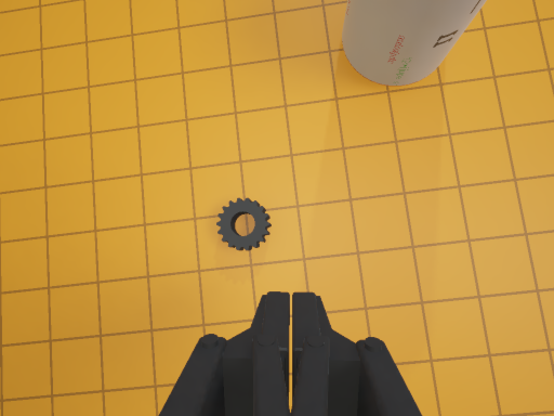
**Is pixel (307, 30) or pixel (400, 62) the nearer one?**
pixel (400, 62)

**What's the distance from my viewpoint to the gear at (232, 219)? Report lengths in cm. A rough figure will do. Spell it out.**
twenty-one centimetres

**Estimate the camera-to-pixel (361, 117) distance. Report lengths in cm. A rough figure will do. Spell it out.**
twenty-two centimetres

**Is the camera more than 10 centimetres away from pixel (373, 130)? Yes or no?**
yes

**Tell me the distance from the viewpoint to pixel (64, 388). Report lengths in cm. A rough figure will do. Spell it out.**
twenty-two centimetres

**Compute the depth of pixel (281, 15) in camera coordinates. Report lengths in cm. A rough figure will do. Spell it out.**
twenty-four centimetres

